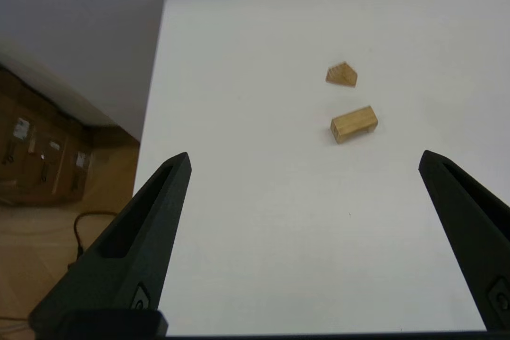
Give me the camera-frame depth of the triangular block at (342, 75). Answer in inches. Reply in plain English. The distance from the camera to the triangular block at (342, 75) is 18.6 inches.
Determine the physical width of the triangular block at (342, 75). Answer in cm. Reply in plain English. The breadth of the triangular block at (342, 75) is about 4.8 centimeters.
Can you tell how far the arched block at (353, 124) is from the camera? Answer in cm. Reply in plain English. The arched block at (353, 124) is at a depth of 42.9 centimeters.
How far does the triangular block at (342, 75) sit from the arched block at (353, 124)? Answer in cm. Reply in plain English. A straight line from the arched block at (353, 124) to the triangular block at (342, 75) would be 9.5 centimeters long.
